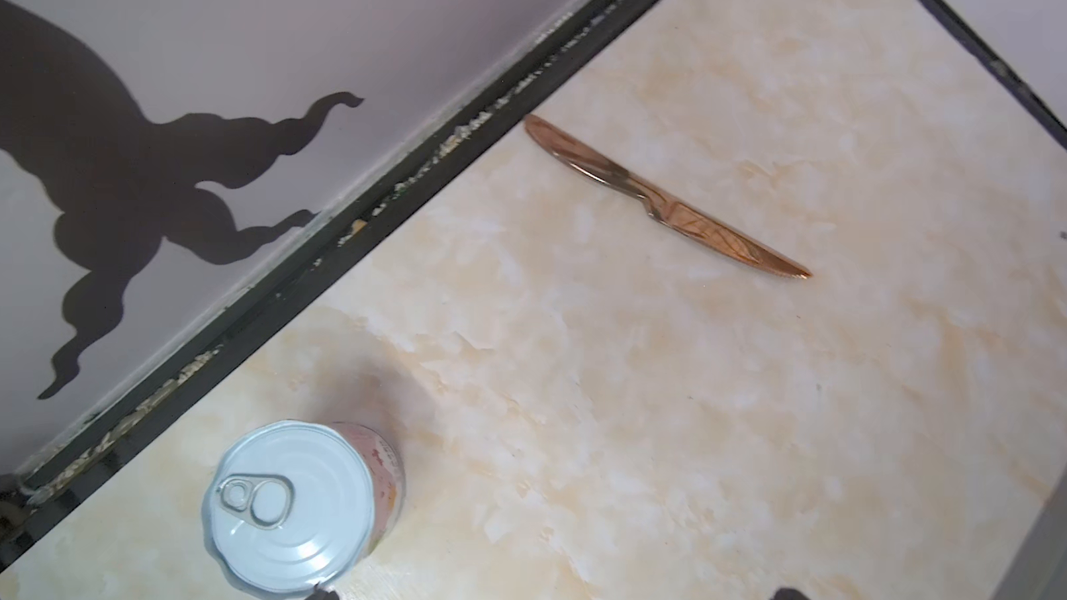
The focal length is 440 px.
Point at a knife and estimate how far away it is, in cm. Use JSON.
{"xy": [662, 202], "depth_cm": 30.2}
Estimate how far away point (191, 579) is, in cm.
24.6
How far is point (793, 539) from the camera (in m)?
0.279
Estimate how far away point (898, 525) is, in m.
0.287
